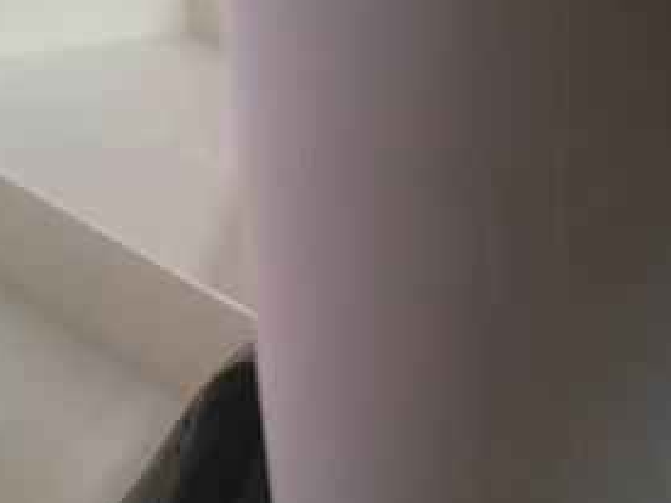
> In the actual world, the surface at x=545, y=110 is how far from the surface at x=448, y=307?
Approximately 0.5 inches.
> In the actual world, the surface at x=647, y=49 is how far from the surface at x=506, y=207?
Approximately 0.4 inches.
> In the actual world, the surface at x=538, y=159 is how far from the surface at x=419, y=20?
Approximately 0.4 inches.
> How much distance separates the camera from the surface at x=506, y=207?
Approximately 1.9 inches.
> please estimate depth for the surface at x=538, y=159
Approximately 1.9 inches.
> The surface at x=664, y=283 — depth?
Approximately 1.9 inches.
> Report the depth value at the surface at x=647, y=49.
Approximately 1.7 inches.
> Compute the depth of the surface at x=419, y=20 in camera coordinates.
Approximately 1.9 inches.
